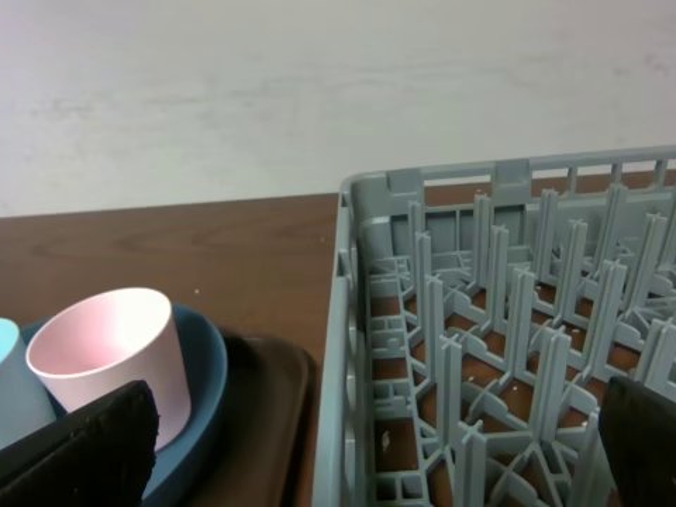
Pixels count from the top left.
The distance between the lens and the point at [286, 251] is 50.0 centimeters.
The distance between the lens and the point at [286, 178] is 61.1 centimeters.
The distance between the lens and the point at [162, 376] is 26.5 centimeters.
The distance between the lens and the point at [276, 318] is 39.9 centimeters.
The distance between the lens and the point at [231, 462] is 27.9 centimeters.
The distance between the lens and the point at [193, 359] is 32.2 centimeters.
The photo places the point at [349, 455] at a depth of 18.1 centimeters.
